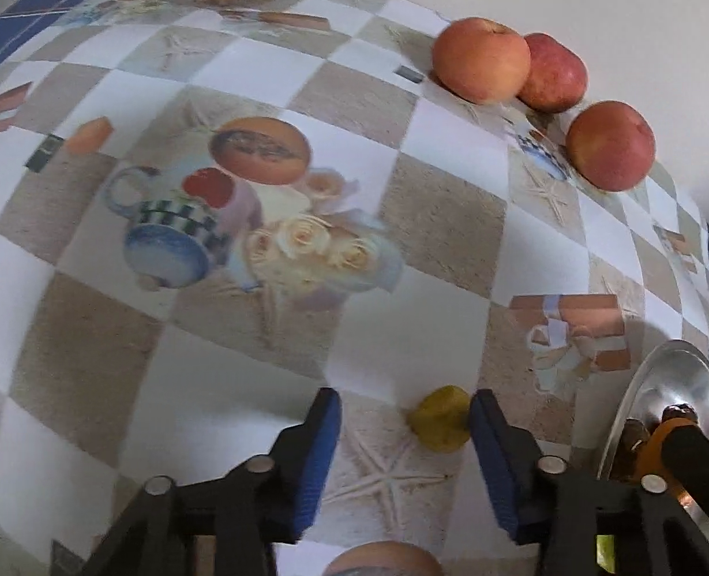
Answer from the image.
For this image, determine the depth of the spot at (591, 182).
23.2 centimetres.
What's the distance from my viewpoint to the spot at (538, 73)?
22.3 centimetres.
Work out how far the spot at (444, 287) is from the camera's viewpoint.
15.9 centimetres.
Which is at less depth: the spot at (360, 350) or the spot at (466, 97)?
The spot at (360, 350).
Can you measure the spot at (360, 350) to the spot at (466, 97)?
19.5 centimetres.
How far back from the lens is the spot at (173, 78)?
16.6 centimetres.
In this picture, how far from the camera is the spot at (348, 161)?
17.0 centimetres.
